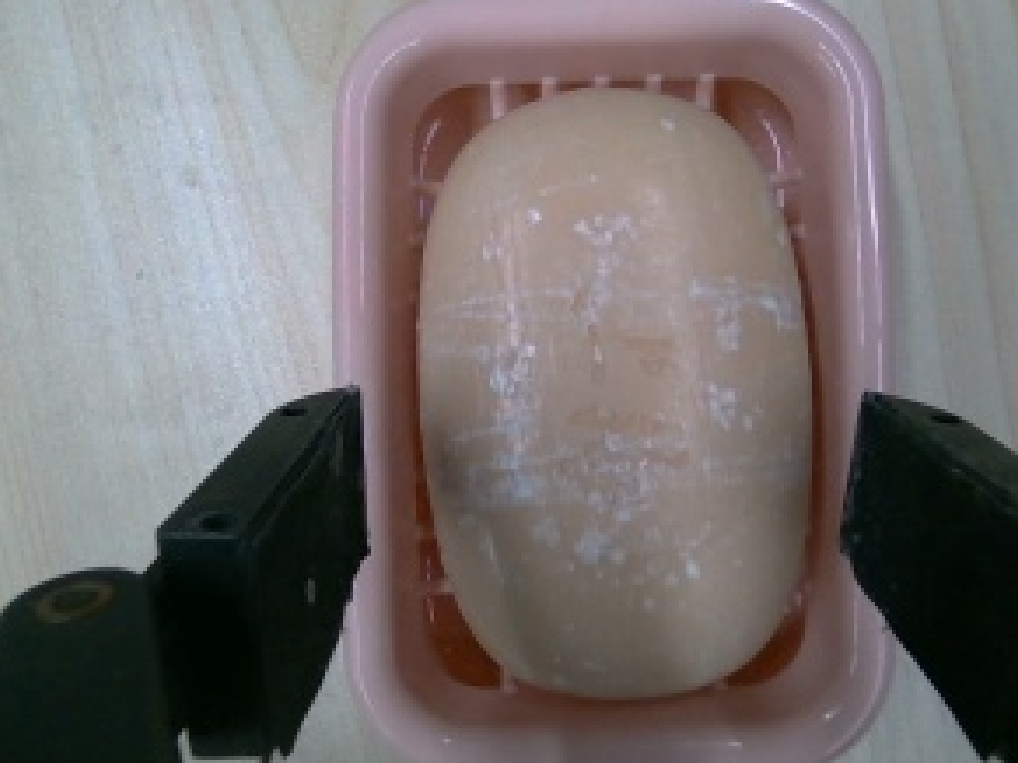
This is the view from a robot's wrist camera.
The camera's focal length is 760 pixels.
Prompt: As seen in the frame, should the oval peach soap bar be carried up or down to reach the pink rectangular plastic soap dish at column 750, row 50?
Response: up

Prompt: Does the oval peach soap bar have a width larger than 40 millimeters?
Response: Yes

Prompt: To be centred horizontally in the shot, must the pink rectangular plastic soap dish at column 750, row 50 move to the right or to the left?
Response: left

